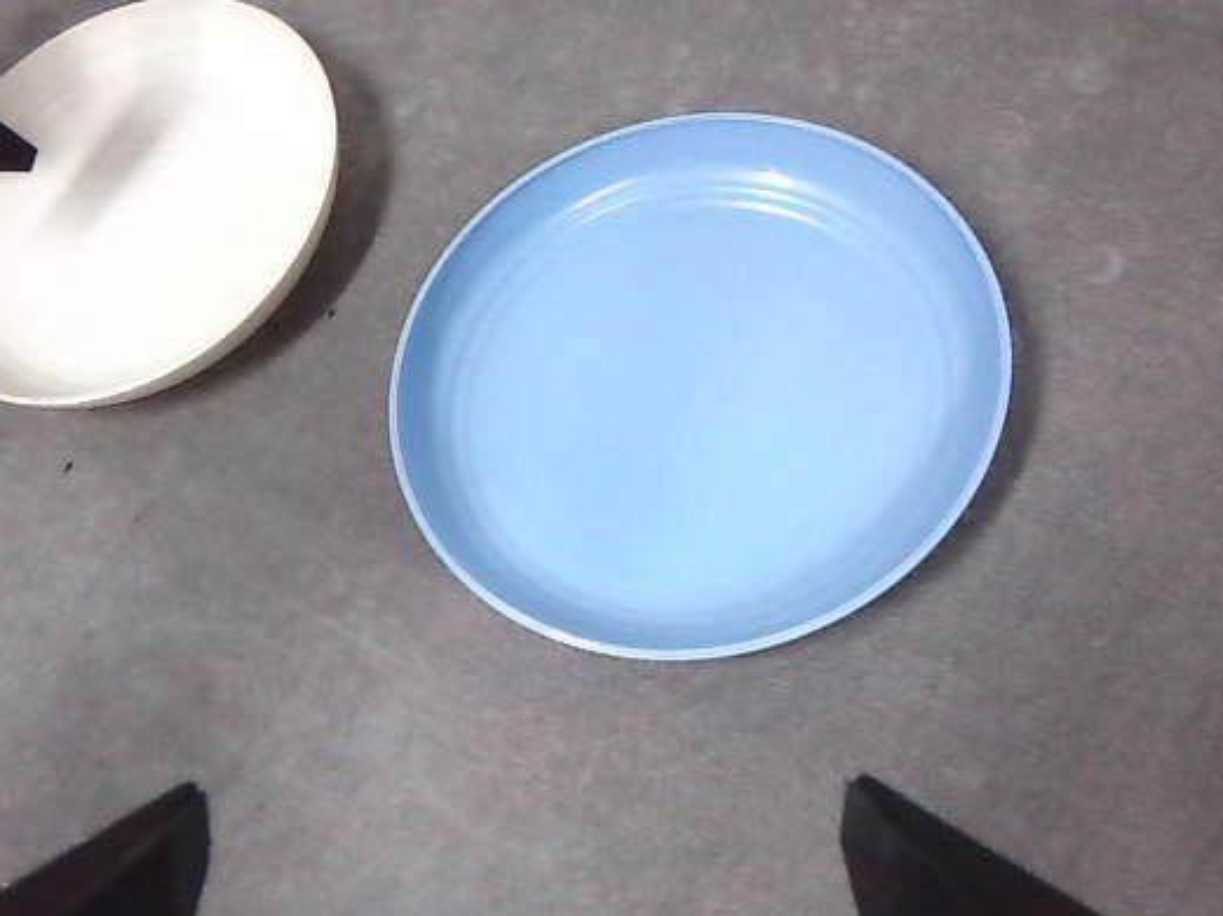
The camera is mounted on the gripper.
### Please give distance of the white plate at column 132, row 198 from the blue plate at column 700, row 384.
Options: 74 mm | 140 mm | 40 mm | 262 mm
262 mm

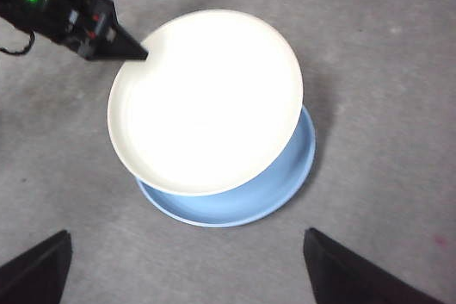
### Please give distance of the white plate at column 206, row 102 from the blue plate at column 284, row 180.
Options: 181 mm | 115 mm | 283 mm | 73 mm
115 mm

